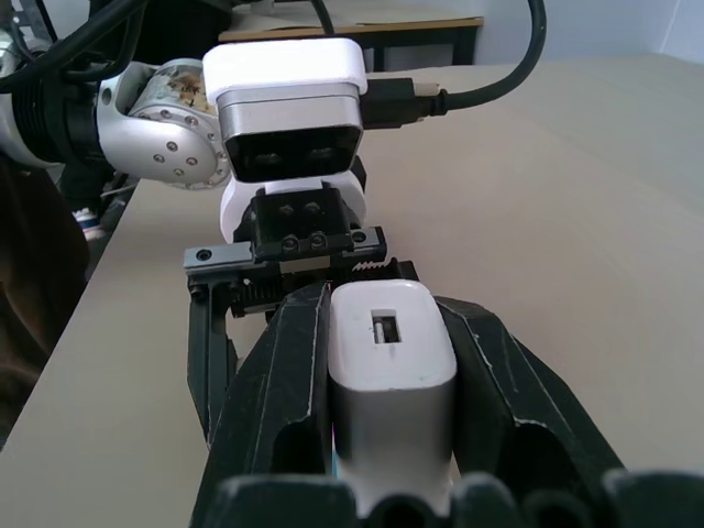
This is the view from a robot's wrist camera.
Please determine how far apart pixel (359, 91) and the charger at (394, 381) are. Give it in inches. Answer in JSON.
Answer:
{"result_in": 3.5}
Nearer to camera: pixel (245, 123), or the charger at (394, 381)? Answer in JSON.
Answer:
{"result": "charger at (394, 381)"}
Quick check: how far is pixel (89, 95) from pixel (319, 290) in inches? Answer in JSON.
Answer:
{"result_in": 8.4}
